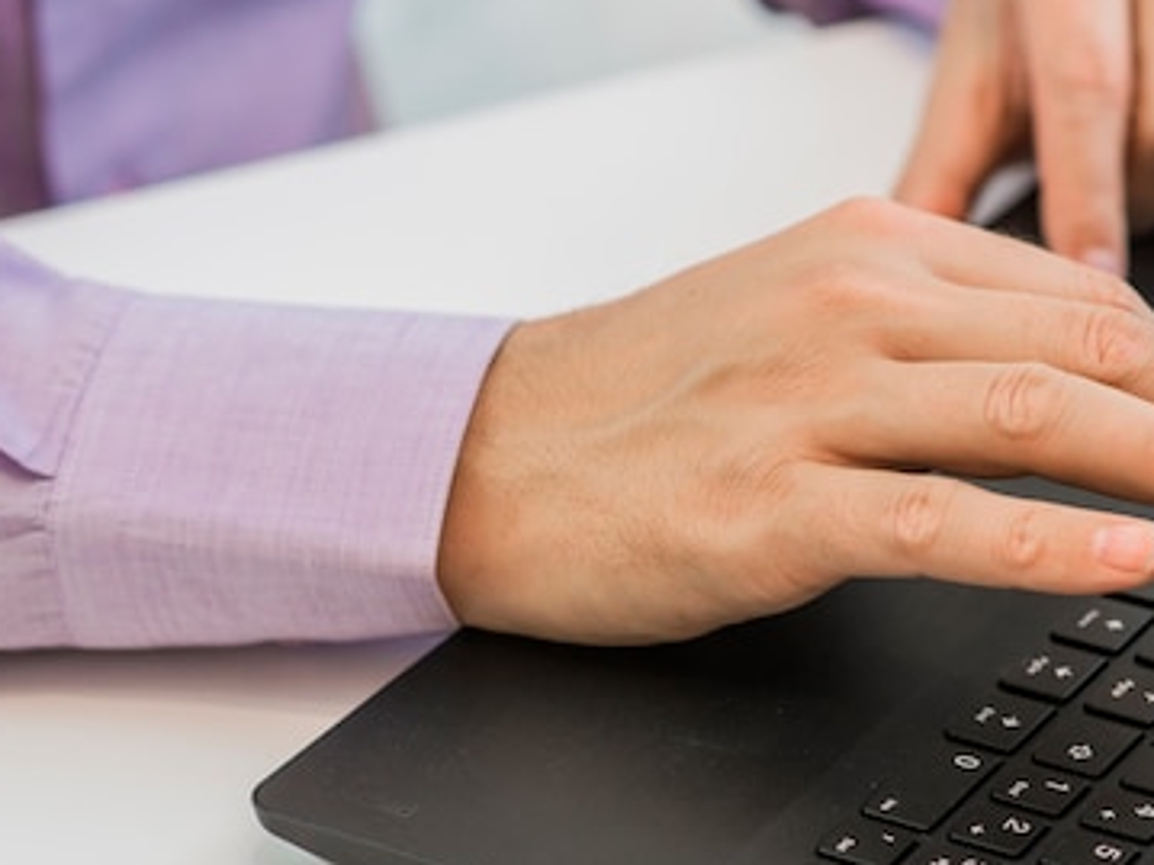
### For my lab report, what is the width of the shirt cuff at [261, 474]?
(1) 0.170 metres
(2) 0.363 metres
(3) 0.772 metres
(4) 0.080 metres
(4)

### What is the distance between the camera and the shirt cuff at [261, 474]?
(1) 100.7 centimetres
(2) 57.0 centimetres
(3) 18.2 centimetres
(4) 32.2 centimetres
(1)

